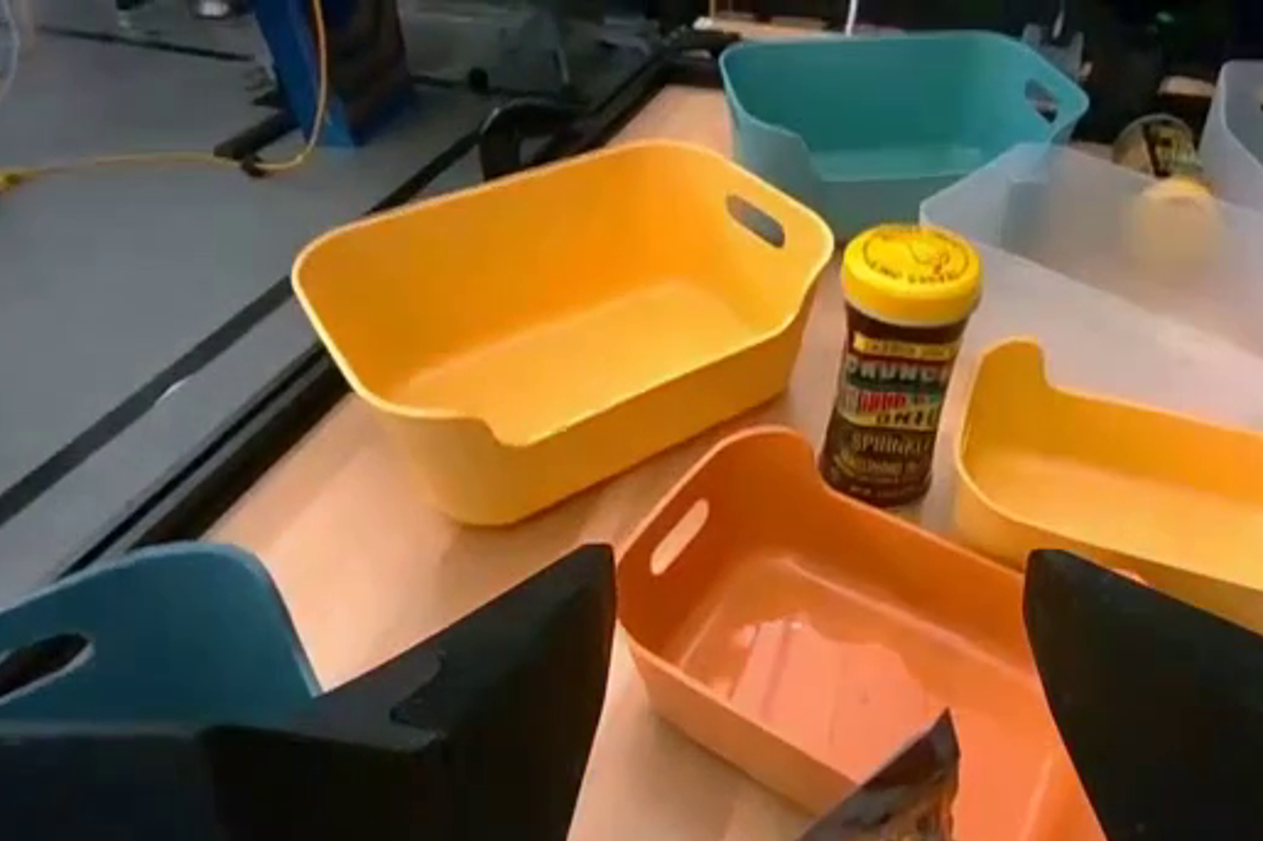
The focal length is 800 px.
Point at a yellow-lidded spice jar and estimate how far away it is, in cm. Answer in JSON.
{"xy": [908, 366], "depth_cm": 28.6}
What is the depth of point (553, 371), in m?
0.400
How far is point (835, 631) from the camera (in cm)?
29.0
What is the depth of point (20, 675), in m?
0.264
